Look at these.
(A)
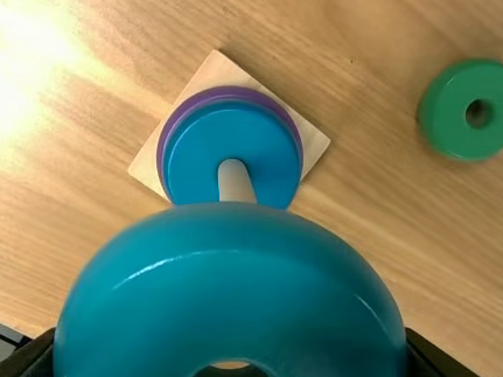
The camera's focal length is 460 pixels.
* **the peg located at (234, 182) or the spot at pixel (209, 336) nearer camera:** The spot at pixel (209, 336)
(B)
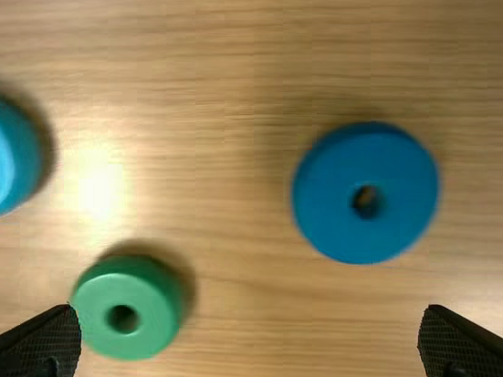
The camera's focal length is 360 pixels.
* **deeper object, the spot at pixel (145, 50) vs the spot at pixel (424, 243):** The spot at pixel (424, 243)
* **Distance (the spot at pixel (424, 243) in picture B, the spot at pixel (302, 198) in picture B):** 8 centimeters
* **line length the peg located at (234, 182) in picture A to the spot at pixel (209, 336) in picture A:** 11 centimeters
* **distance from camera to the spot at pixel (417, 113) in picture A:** 28 centimeters
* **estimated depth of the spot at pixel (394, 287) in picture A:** 31 centimeters
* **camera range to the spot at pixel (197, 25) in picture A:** 25 centimeters
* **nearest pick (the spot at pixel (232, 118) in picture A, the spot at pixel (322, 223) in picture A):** The spot at pixel (232, 118) in picture A
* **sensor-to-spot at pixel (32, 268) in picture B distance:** 19 centimeters
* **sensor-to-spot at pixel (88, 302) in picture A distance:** 7 centimeters
